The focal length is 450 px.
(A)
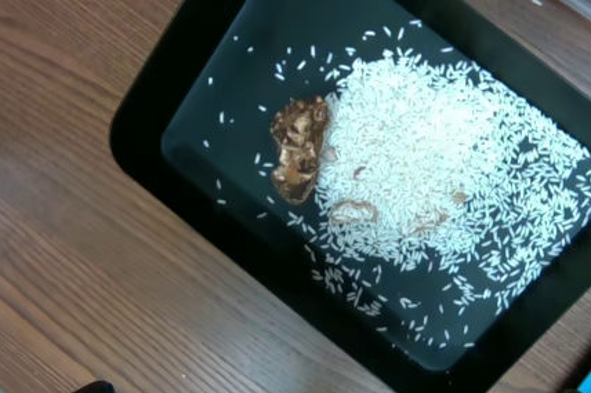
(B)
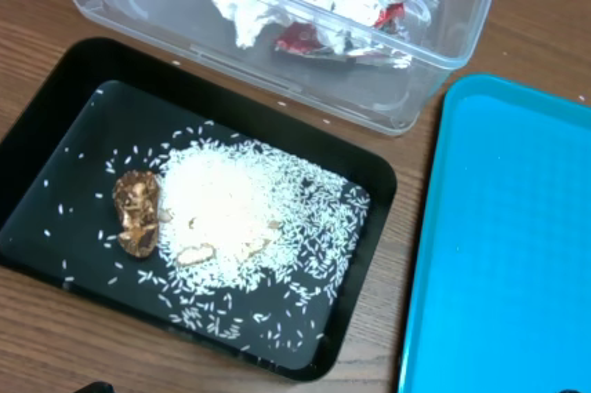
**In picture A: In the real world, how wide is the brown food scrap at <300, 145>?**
2.6 cm.

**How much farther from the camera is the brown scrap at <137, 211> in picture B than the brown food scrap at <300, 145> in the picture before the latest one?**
6.3 cm.

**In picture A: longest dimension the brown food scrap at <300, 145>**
5.9 cm.

